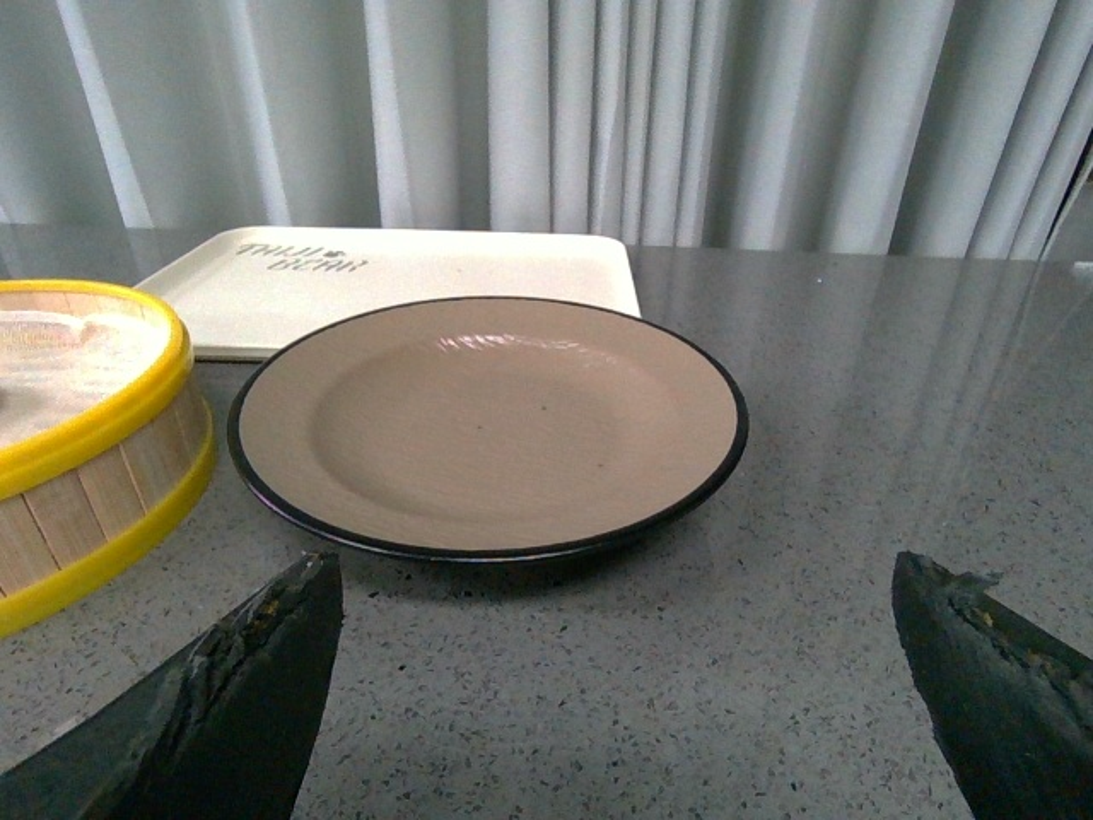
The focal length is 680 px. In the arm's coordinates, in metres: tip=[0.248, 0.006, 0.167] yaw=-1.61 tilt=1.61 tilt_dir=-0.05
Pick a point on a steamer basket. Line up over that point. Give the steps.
Steamer basket: pixel (108, 453)
Where the gripper would land: below the picture
Offset right in the picture ≈ -0.173 m
Offset up in the picture ≈ 0.139 m
Picture right, in the arm's axes = (cos(yaw), sin(yaw)) = (cos(-1.61), sin(-1.61)) = (-0.039, -0.999)
Picture up, in the arm's axes = (-sin(yaw), cos(yaw)) = (0.999, -0.039)
Move = offset right × picture right + offset up × picture up = -0.173 × (-0.039, -0.999) + 0.139 × (0.999, -0.039) = (0.146, 0.167) m
New position = tip + move = (0.248, 0.006) + (0.146, 0.167) = (0.394, 0.173) m
Distance to move = √(0.146² + 0.167²) = 0.222 m
Already lined up (within 0.02 m)? 0.222 ≥ 0.02, so no
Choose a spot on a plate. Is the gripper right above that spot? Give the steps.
Plate: pixel (484, 427)
Where the gripper would land: below the picture
Offset right in the picture ≈ -0.039 m
Offset up in the picture ≈ 0.216 m
Picture right, in the arm's axes = (cos(yaw), sin(yaw)) = (cos(-1.61), sin(-1.61)) = (-0.039, -0.999)
Picture up, in the arm's axes = (-sin(yaw), cos(yaw)) = (0.999, -0.039)
Move = offset right × picture right + offset up × picture up = -0.039 × (-0.039, -0.999) + 0.216 × (0.999, -0.039) = (0.217, 0.031) m
New position = tip + move = (0.248, 0.006) + (0.217, 0.031) = (0.465, 0.037) m
Distance to move = √(0.217² + 0.031²) = 0.219 m
Lined up (within 0.02 m)? 0.219 ≥ 0.02, so no
